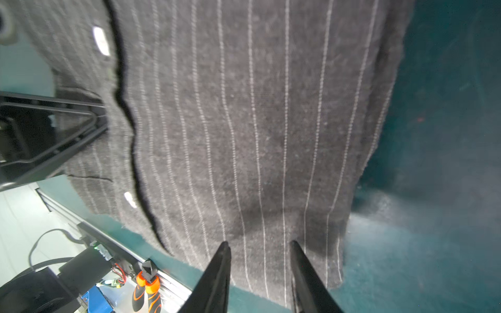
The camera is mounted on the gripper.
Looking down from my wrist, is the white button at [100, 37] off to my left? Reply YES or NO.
YES
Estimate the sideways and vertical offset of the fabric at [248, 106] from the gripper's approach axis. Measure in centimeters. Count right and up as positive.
-0.1, 6.9
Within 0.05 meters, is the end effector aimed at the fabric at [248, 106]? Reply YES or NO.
NO
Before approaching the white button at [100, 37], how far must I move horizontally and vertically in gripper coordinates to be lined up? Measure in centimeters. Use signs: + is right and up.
-7.6, 9.6
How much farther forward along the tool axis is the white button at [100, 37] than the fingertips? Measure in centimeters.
4.3
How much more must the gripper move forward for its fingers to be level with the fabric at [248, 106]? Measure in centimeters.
1.7
